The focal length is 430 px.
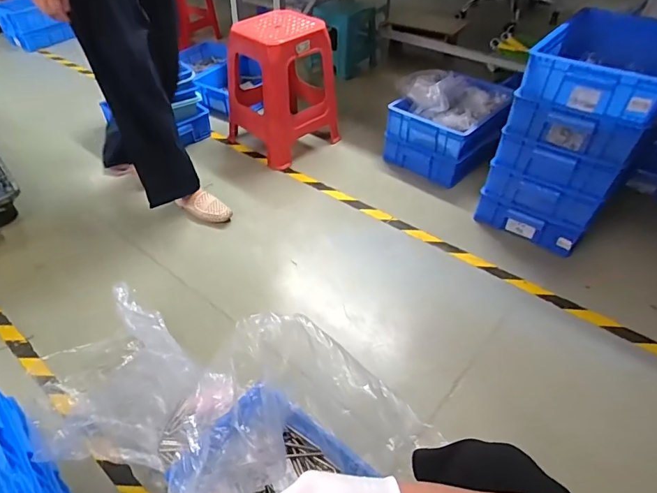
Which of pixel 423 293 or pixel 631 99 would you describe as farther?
pixel 423 293

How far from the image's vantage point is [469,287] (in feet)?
4.15

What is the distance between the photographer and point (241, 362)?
2.385 ft

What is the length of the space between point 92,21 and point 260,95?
2.161 feet

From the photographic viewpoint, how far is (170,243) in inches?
52.42

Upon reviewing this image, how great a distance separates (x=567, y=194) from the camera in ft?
4.01

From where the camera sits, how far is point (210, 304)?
116.2cm

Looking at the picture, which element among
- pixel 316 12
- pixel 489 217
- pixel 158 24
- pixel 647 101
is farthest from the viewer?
pixel 316 12

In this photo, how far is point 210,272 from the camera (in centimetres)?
125.7

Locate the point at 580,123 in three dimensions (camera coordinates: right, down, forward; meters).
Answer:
(0.571, -0.276, 1.085)

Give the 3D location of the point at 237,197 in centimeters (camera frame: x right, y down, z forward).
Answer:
(-31.1, -16.3, 146.0)

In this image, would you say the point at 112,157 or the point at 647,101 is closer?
the point at 647,101

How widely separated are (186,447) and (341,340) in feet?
1.81

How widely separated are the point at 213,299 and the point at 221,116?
927 millimetres

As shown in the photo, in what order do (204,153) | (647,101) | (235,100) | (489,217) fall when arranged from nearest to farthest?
(647,101), (489,217), (235,100), (204,153)

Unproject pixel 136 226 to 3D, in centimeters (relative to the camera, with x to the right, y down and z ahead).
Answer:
(-63.4, -6.4, 138.1)

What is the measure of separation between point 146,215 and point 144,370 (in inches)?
26.58

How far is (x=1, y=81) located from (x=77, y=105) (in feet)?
1.72

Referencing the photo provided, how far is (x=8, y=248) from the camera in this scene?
128.7 cm

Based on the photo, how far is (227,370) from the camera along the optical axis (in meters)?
0.70

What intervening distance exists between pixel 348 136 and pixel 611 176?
129.7 cm

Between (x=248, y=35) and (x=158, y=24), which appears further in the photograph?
(x=248, y=35)

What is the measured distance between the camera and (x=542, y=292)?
121.3cm
